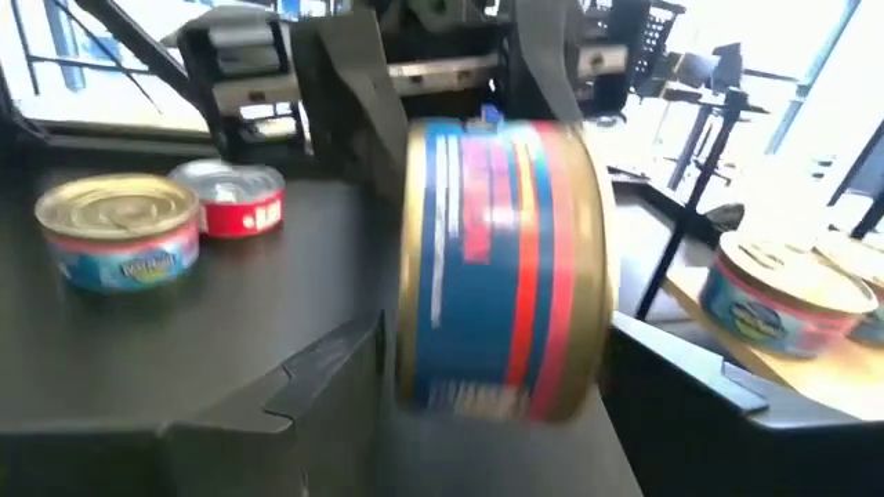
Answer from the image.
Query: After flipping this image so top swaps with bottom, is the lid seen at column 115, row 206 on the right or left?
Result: Left.
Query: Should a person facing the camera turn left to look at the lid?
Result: No.
